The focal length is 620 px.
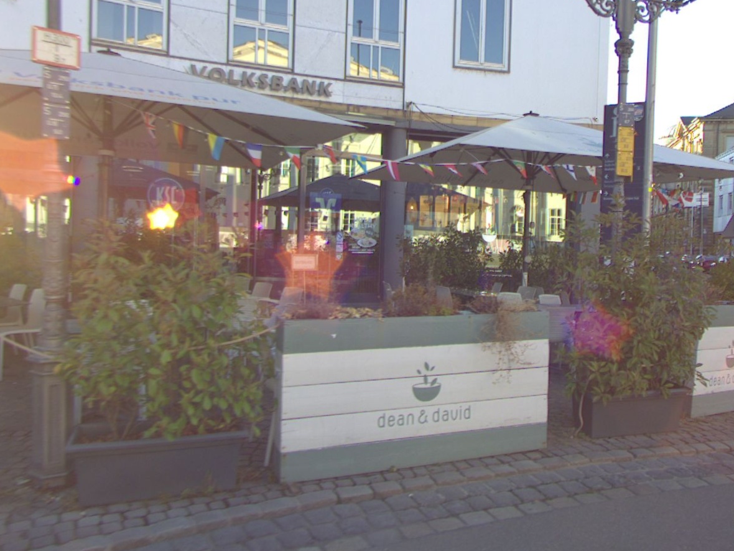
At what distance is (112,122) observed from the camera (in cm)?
809

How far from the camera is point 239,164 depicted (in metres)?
9.50

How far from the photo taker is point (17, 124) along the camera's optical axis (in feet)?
26.1

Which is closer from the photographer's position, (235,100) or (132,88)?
(132,88)

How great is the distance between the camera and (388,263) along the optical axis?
1313cm

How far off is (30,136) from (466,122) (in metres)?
8.30

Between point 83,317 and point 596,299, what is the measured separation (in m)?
3.75

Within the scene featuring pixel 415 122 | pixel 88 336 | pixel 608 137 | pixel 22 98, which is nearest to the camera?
pixel 88 336

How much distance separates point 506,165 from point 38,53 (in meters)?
8.25

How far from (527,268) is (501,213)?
160ft

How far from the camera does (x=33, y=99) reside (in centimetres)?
751

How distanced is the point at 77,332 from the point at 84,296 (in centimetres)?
38

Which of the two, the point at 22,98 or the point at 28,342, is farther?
the point at 22,98

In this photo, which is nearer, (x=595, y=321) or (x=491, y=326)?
(x=491, y=326)

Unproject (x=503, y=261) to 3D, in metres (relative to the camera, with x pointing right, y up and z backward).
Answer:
(2.33, 0.23, -10.42)

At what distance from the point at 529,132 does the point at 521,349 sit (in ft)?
9.00

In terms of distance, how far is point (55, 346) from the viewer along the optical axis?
12.2ft

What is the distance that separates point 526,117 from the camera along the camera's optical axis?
27.1ft

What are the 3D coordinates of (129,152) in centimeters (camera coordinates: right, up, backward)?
(-337, 169, -888)

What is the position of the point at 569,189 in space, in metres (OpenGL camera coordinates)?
(3.93, 1.60, -11.74)

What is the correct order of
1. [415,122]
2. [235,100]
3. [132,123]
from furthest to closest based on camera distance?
[415,122] → [132,123] → [235,100]

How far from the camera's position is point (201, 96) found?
5.35 meters

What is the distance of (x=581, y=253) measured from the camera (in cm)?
465
